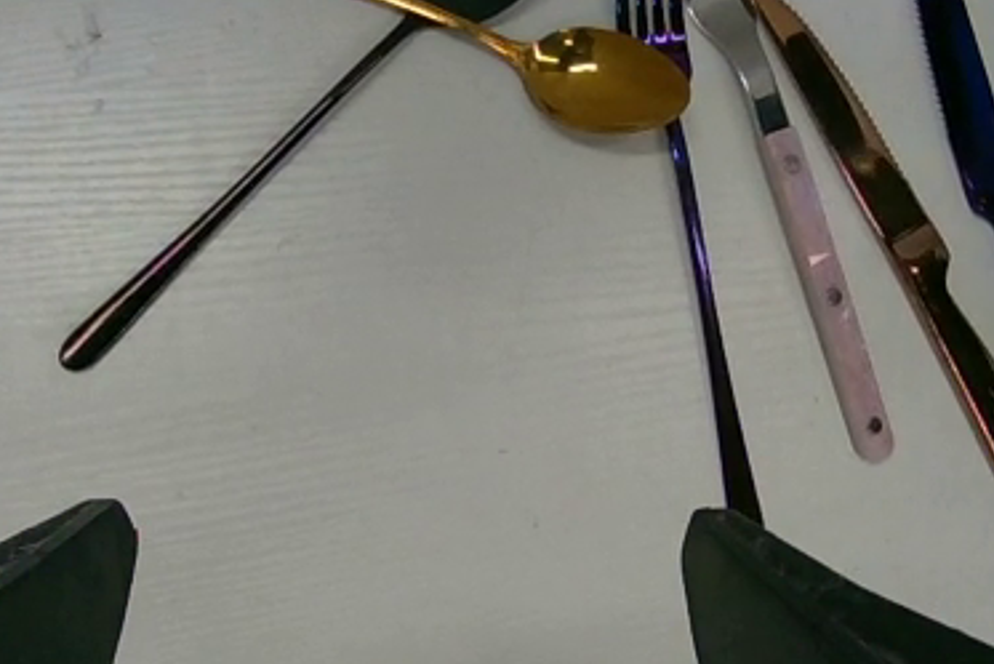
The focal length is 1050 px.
Query: If I nudge the copper knife at (915, 246) horizontally to decrease its separation from the gripper, does it move right or left?
Result: left
Query: If the blue knife at (992, 180) had to be moved to sit on the centre marker, should it go right or left?
Result: left
